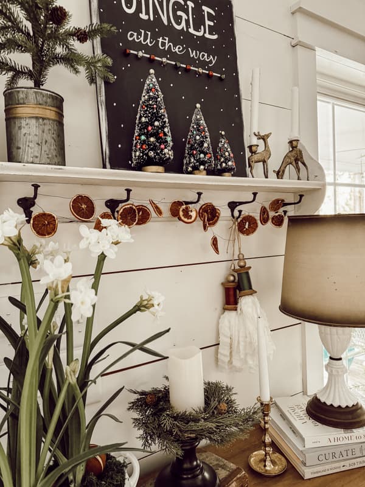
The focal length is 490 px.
* **the brass candlestick holder at (266,453) observed depth (centimeters):** 117.3
* **breadth of the white fabric tassel at (250,331) (centimeters):** 7.9
* **object width the white taper candle at (263,363) (centimeters):** 2.0
* **the white taper candle at (263,363) long side (centimeters):** 19.6
* **the brass candlestick holder at (266,453) major axis length (centimeters):** 18.0
* **approx. length of the white fabric tassel at (250,331) (centimeters):** 19.6
* **the evergreen wreath at (191,422) actual length (centimeters):** 26.8
